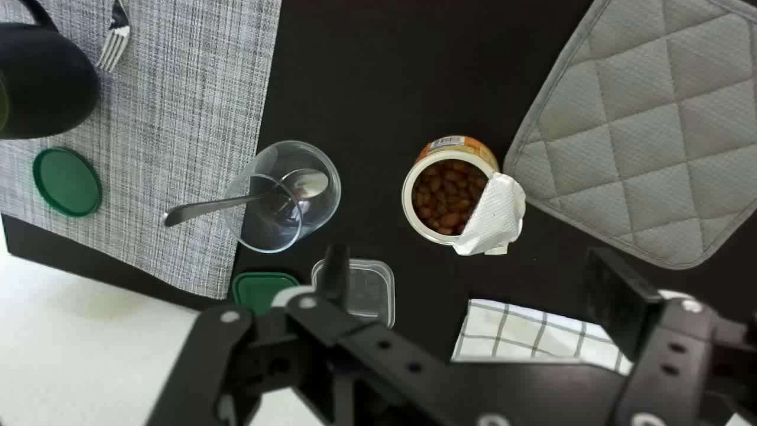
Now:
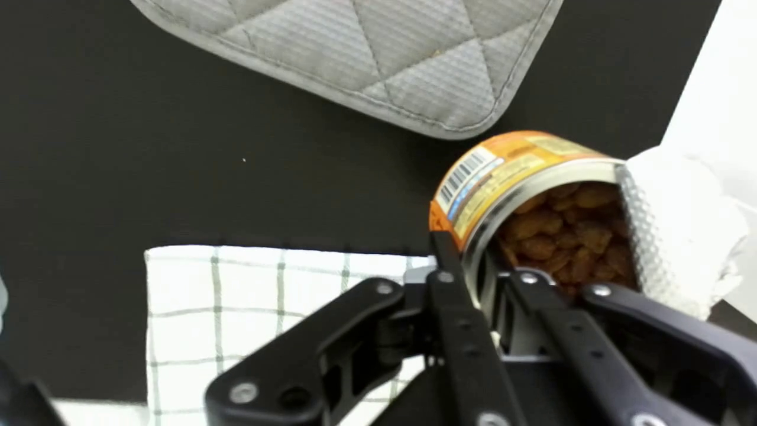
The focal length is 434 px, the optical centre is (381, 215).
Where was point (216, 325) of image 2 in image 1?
[494, 347]
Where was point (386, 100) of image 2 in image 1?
[632, 243]
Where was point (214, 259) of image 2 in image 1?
[505, 311]
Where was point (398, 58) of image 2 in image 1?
[645, 222]
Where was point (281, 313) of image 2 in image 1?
[534, 349]
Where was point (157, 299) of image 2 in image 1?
[469, 327]
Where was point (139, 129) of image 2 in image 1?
hidden
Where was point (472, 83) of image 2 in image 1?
[690, 241]
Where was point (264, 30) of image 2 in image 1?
[571, 202]
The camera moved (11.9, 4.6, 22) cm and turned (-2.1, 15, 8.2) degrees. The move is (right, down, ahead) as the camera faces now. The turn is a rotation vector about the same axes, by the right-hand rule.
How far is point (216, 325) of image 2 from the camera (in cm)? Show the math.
Same point in image 1: (494, 347)
Lens distortion: small
With the camera's turn undone = (494, 347) rotated by (2.1, -15, -8.2) degrees = (393, 317)
Shift in x = 393 - 216 = 177 px
Pixels from centre = 393 - 381 = 12 px
Depth = (focal length * move right - pixels from centre * move ahead) / shift = (434 * 11.9 - 12 * 22) / 177 = (5164.6 - 264) / 177 = 4900.6 / 177 = 27.7 cm
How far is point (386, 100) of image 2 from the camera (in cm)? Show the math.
Same point in image 1: (632, 243)
Lens distortion: small
With the camera's turn undone = (632, 243) rotated by (2.1, -15, -8.2) degrees = (498, 200)
Shift in x = 498 - 386 = 112 px
Pixels from centre = 498 - 381 = 117 px
Depth = (focal length * move right - pixels from centre * move ahead) / shift = (434 * 11.9 - 117 * 22) / 112 = (5164.6 - 2574) / 112 = 2590.6 / 112 = 23.1 cm
